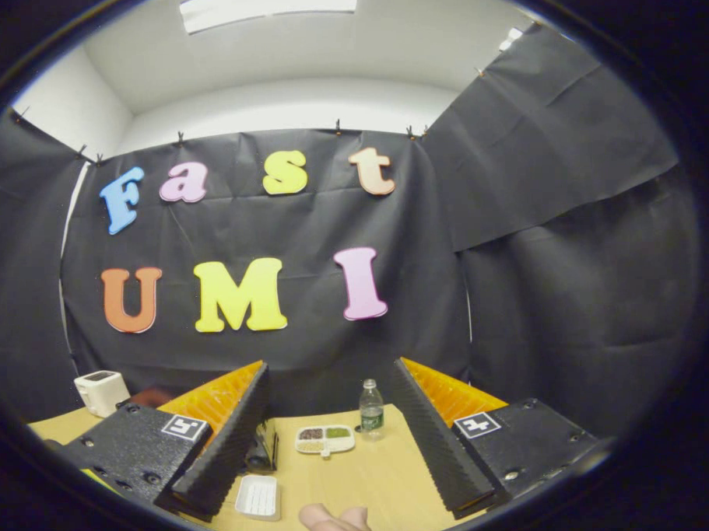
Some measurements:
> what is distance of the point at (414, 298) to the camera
101.5 centimetres.
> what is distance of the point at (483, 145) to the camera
81.5 centimetres.
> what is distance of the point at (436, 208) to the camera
112.0 centimetres.
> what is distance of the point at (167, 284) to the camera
77.8 centimetres.
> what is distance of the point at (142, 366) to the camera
63.2 centimetres.
